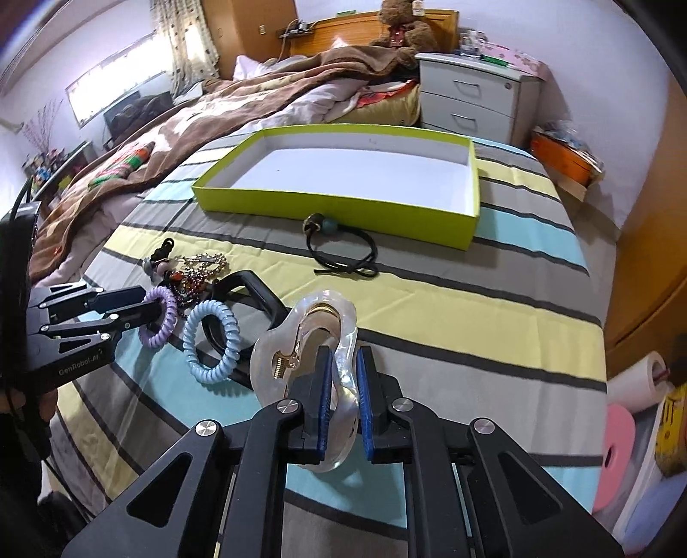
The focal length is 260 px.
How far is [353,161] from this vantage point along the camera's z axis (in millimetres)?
275

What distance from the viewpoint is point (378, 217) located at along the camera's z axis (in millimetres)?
190

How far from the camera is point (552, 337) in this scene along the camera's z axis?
0.133 m

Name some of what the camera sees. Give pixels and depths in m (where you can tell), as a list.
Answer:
- bead (331, 223): 0.202 m
- wooden wardrobe (644, 258)

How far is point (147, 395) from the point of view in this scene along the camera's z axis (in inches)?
5.66

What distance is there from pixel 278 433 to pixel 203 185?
0.282 m

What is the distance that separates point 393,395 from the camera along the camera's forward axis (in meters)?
0.079

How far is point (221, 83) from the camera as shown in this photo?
1392mm

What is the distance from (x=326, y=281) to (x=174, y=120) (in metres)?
1.290

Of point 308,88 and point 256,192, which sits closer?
point 256,192

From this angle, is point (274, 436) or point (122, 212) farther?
point (122, 212)

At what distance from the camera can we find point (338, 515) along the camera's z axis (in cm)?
9.7

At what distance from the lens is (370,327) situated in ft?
0.522

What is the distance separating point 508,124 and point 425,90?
34.4cm

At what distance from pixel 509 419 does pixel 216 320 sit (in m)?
0.194

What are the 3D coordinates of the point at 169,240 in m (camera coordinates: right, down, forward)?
(-0.169, -0.047, 0.217)

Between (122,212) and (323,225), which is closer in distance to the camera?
(323,225)

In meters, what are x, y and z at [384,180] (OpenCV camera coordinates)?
(0.043, -0.108, 0.246)
